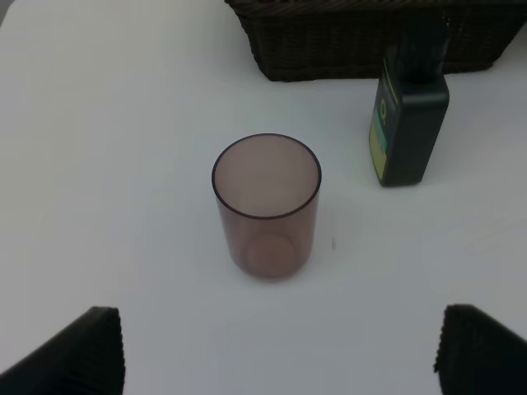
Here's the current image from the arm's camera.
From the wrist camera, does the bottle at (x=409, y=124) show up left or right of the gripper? Right.
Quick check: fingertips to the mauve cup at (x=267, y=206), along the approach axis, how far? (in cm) Around 24.7 cm.
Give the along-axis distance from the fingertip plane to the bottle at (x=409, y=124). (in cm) Around 24.5 cm.
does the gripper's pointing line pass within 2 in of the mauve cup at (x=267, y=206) No.
